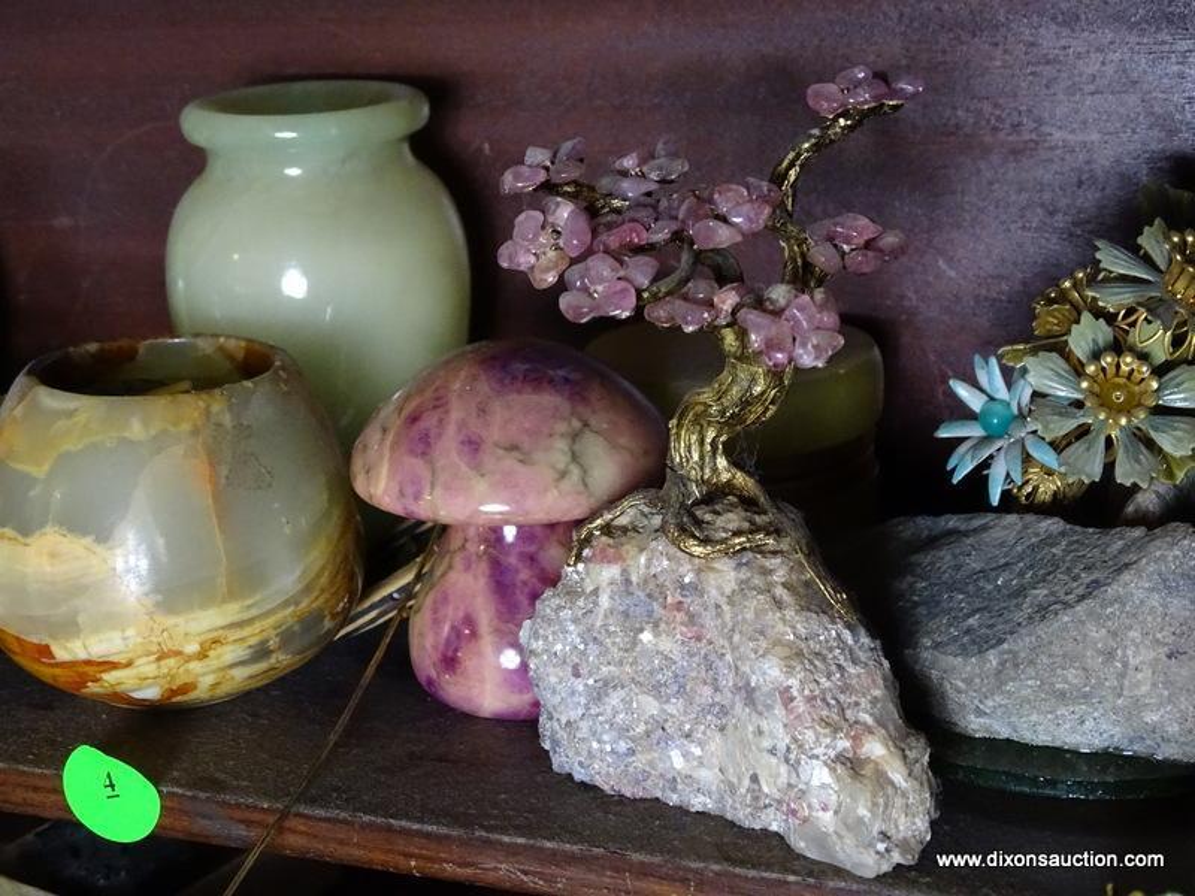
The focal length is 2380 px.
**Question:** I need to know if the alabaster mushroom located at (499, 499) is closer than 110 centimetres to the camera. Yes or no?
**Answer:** yes

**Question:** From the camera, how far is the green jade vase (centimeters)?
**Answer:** 64.5

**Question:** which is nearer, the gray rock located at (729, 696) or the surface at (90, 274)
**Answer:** gray rock located at (729, 696)

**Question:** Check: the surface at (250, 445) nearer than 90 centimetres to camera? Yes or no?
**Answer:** yes

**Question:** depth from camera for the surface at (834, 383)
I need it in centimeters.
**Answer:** 64.7

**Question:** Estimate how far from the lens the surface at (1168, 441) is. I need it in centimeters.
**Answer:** 54.1

